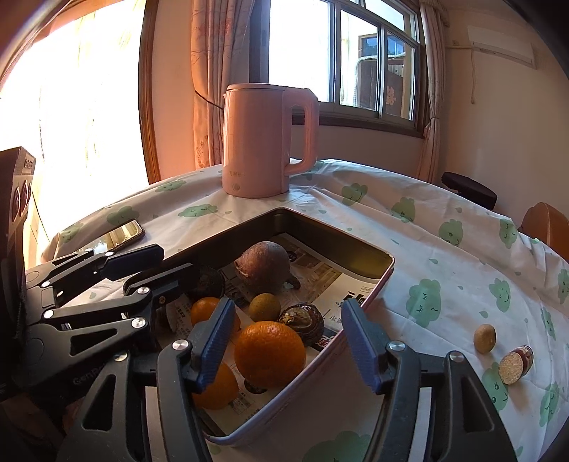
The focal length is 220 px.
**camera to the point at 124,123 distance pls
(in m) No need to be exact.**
0.69 m

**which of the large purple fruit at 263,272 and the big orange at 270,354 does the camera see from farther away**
the large purple fruit

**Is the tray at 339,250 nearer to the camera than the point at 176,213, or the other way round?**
the tray at 339,250

